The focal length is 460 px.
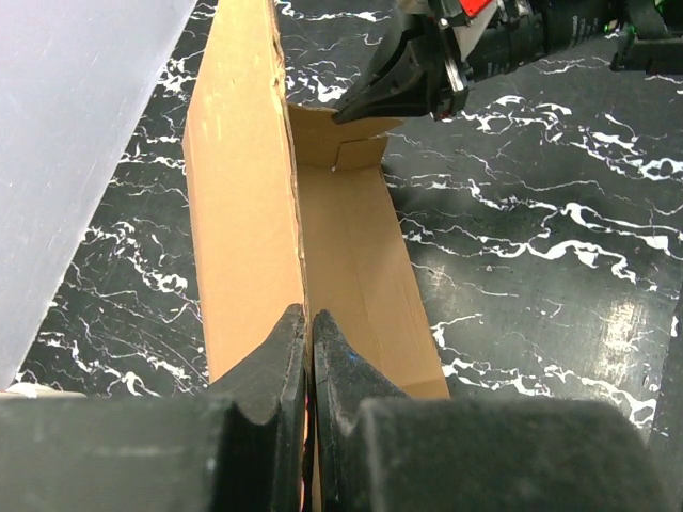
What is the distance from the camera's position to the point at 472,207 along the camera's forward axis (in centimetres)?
50.5

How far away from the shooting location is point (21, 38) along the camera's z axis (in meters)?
0.52

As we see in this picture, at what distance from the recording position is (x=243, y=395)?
0.08 metres

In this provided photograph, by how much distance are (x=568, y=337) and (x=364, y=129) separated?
277mm

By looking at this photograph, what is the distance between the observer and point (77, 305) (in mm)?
605

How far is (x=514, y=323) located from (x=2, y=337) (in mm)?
624

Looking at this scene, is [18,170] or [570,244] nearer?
[570,244]

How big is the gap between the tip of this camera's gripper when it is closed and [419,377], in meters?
0.32

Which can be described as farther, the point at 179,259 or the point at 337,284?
the point at 179,259

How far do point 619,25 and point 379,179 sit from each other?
25.7 cm

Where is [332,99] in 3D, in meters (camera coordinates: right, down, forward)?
(-0.012, -0.202, 0.598)

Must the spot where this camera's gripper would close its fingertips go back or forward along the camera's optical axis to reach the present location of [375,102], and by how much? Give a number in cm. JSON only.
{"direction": "forward", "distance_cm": 22.0}

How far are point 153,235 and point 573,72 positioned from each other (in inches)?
21.55

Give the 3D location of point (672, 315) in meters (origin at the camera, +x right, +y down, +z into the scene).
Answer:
(0.298, 0.053, 0.426)

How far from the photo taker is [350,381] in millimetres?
85

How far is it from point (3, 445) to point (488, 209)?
1.662ft

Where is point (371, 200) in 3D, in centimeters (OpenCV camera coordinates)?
(3.2, -6.0, 50.2)

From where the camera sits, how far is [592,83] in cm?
51.4

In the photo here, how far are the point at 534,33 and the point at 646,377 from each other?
0.31 metres

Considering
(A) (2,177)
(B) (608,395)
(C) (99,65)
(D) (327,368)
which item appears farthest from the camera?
(C) (99,65)

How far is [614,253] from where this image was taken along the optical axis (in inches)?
17.90

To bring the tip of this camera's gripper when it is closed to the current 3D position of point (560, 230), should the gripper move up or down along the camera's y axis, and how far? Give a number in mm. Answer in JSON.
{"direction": "up", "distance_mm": 44}

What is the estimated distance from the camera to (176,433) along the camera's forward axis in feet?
0.10

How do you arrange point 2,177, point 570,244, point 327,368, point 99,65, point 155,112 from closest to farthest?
point 327,368, point 570,244, point 2,177, point 99,65, point 155,112

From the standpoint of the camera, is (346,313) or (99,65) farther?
(99,65)

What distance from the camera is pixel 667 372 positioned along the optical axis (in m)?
0.41

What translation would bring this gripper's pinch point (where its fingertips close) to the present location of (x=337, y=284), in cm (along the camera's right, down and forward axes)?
(0.6, 0.9, 31.4)
